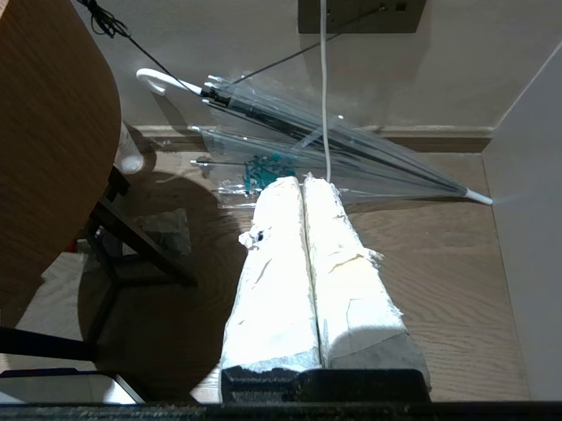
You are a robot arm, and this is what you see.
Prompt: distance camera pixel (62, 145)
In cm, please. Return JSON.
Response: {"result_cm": 27.9}

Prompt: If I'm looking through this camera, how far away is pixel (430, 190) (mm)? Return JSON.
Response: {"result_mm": 773}

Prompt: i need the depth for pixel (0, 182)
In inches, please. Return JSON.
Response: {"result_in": 9.3}

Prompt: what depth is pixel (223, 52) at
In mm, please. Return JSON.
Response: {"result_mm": 617}

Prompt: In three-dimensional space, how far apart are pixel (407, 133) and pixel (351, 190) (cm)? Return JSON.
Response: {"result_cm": 18.1}

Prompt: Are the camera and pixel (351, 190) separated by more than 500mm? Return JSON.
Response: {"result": true}

